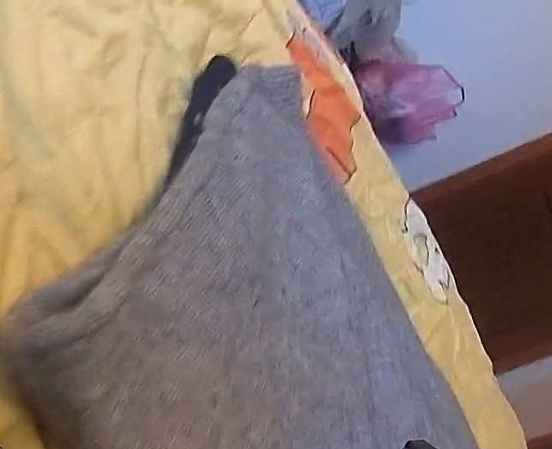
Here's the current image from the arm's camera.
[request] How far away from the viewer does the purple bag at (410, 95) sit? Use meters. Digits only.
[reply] 1.93
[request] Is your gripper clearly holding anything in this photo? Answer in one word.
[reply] No
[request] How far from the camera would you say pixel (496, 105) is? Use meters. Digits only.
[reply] 2.20
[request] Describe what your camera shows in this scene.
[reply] A grey knitted garment is spread out on a yellow cloth with orange and white printed patches. A thin dark object is partly visible beside the garment's ribbed end. Beyond the cloth there are some crumpled plastic bags, a pale surface and a brown area.
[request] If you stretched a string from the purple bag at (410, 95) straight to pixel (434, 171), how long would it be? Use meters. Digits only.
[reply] 0.50
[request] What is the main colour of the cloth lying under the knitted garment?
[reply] The cloth is mainly yellow.
